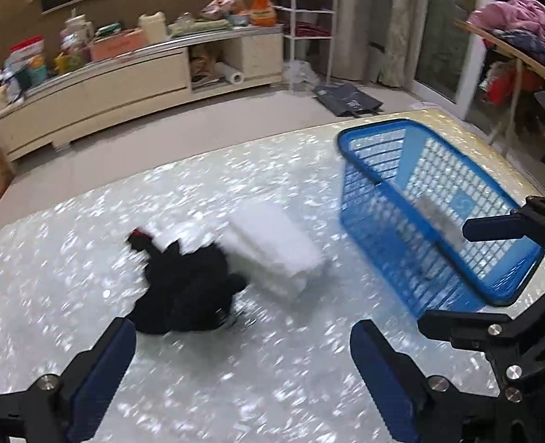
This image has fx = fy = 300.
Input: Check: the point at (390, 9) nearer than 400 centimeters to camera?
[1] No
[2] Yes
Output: 2
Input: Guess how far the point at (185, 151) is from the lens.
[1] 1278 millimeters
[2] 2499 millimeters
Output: 1
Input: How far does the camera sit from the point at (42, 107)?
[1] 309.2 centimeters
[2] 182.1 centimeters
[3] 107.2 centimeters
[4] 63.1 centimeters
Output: 3
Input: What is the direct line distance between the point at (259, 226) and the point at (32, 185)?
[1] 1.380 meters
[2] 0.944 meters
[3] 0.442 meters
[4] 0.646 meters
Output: 1
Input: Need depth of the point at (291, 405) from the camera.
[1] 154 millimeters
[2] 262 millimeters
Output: 2
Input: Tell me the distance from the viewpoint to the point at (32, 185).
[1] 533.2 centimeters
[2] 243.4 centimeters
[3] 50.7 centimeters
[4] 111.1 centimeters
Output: 4
